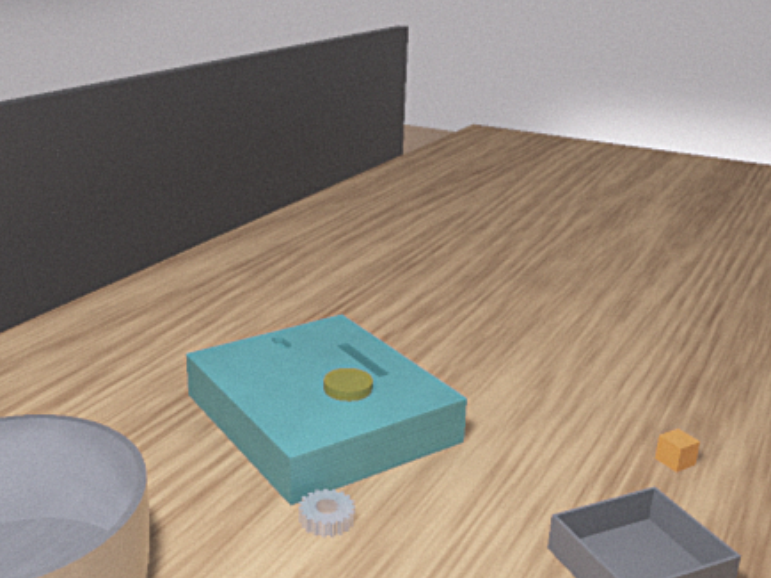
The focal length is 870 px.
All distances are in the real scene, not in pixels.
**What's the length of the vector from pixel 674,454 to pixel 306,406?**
9.5 inches.

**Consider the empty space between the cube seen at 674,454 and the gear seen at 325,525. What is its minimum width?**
8.4 inches.

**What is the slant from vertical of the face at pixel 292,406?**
90 degrees.

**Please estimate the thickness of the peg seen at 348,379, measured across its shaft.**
1.3 inches.

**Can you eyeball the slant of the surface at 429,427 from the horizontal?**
90 degrees.

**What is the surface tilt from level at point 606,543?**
0 degrees.

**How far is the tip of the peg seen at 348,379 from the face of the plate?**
0.3 inches.

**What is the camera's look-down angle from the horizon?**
23 degrees.

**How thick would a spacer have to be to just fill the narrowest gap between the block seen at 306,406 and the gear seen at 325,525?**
0.2 inches.

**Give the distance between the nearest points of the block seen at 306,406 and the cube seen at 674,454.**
5.0 inches.

